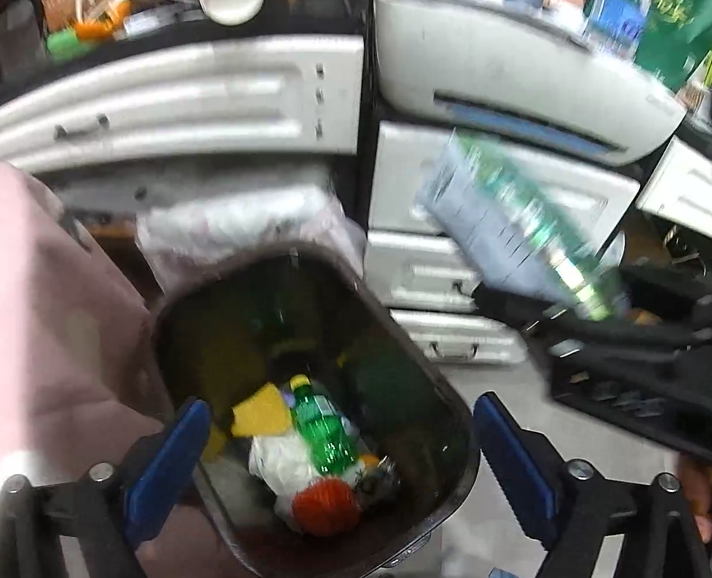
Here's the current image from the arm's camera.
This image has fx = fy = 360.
(1) How far does the camera sit from the point at 223,335?
Solution: 15.3 inches
(2) Say which is nearer to the lens: the point at 313,78 or the point at 477,29.
Solution: the point at 477,29
(3) What depth does the camera see the point at 632,393 at?
Solution: 2.9 inches
(4) The point at 161,473 — depth?
Solution: 2.8 inches
(5) Measure how far the point at 477,29 and the point at 204,146 are from each other.
Solution: 13.9 inches
(6) What's the distance to the point at 204,146 from the camera position?
Solution: 16.1 inches
(7) Is the point at 601,280 less than 12 inches away from where the picture was taken? Yes or no?
Solution: yes
